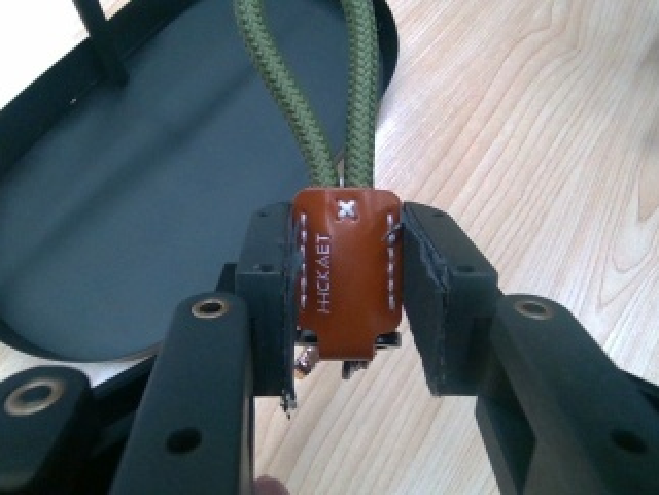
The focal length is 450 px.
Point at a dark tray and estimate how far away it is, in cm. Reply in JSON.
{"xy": [112, 180], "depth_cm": 26.2}
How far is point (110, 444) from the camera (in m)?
0.063
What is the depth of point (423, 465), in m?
0.239
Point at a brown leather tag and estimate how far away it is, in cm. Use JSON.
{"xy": [347, 219], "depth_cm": 9.3}
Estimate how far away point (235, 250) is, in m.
0.260
